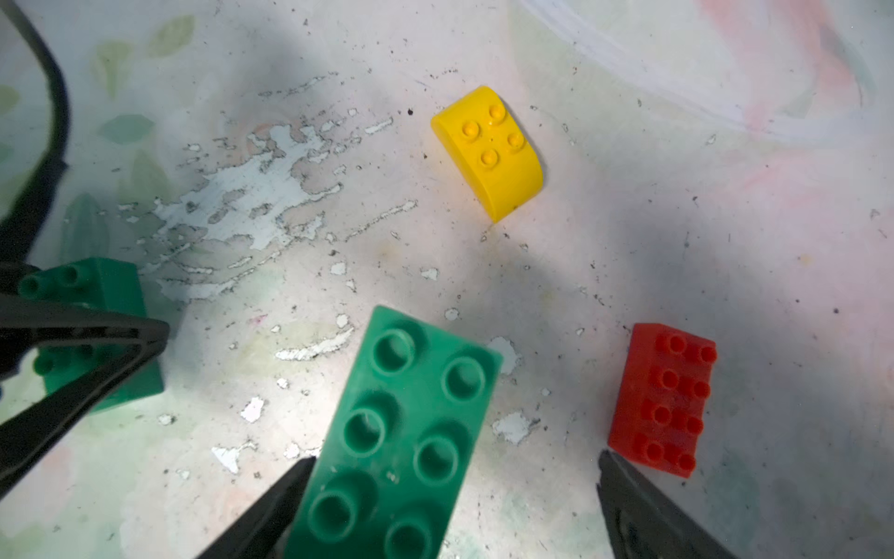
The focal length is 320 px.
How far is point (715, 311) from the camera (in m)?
0.182
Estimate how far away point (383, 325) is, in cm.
7.0
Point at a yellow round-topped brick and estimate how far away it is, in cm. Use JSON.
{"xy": [489, 148], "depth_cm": 16.0}
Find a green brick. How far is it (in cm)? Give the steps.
Location: (389, 470)
Edge pixels: (329, 430), (463, 479)
Span in the image = sqrt((463 - 329)^2 + (479 - 430)^2) = 143 px
Physical span ≈ 3.0 cm
Depth = focal length * physical span / span in the image = 320 * 3.0 / 143 = 6.7 cm
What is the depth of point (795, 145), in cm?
19.9
